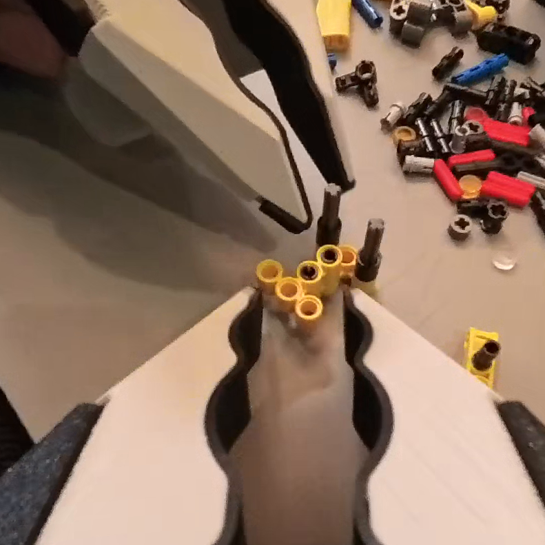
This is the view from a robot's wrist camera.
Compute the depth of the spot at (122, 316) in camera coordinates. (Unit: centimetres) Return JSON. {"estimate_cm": 17.1}
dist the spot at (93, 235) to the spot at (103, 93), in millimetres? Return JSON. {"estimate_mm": 48}
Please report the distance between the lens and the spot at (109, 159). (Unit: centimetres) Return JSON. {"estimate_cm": 20.5}
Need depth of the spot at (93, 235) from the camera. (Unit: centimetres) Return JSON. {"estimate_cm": 18.8}
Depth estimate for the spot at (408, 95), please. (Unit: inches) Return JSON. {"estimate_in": 8.6}
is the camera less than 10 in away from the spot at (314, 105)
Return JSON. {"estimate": true}
